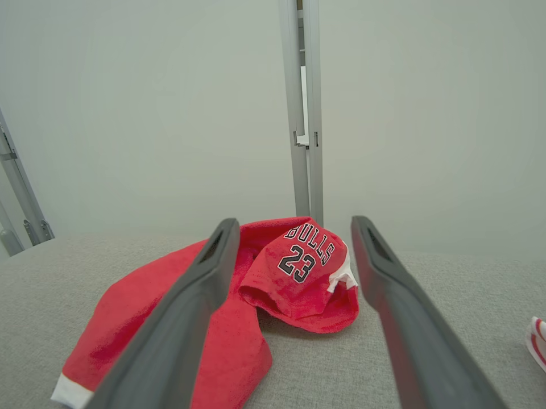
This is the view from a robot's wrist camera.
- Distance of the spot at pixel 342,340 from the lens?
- 10.3 in.
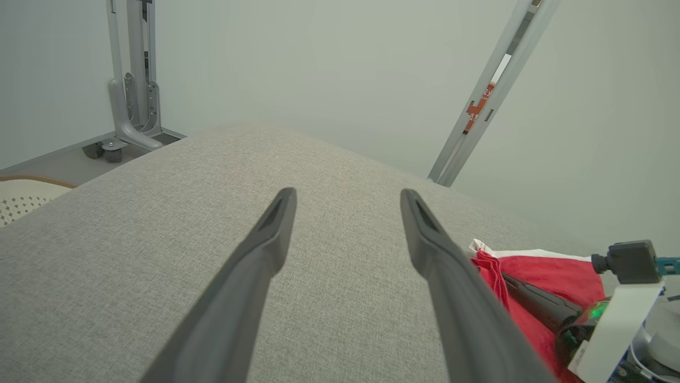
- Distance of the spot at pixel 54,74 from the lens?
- 23.5 in.
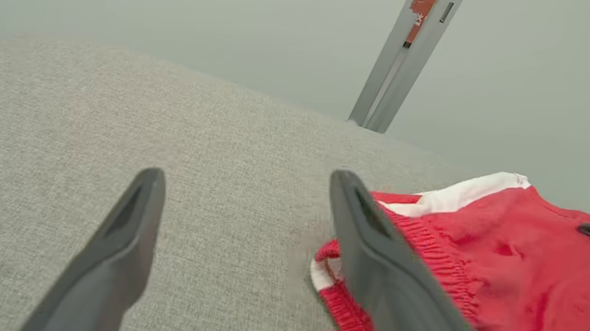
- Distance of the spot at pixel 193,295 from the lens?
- 8.8 in.
